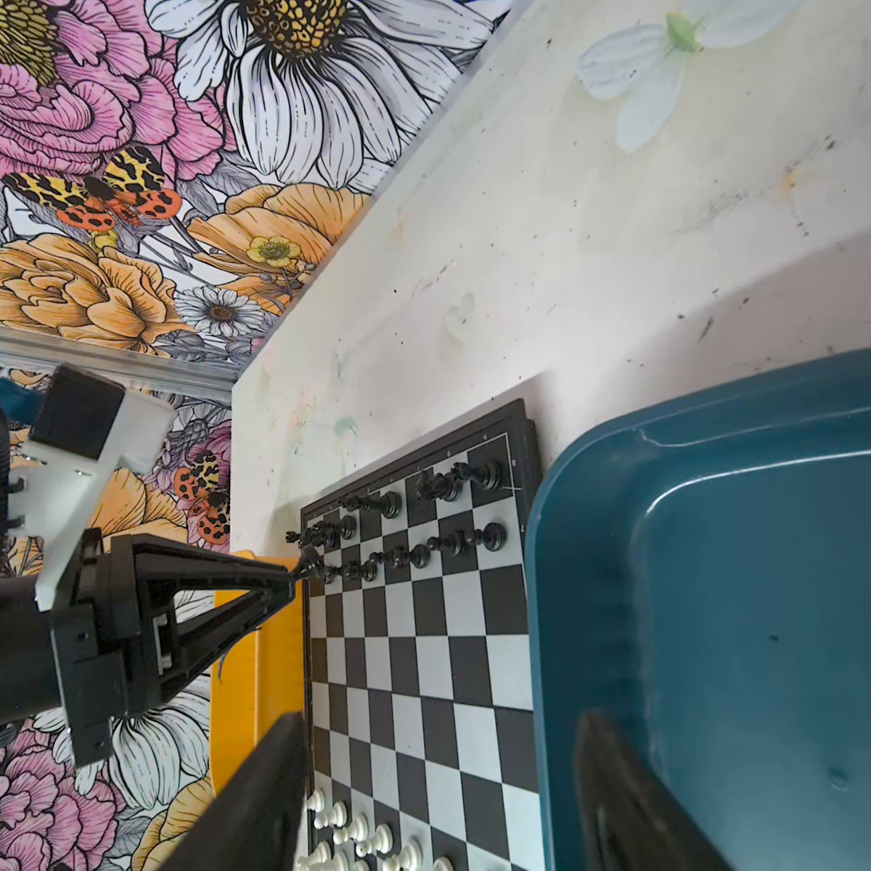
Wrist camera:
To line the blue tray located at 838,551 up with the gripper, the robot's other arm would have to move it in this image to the left.
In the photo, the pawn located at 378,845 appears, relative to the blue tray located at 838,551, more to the left.
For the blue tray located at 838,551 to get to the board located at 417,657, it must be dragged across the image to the left.
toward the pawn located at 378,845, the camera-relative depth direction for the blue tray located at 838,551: farther
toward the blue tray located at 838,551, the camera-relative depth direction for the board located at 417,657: closer
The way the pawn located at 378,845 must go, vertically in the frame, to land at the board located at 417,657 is up.
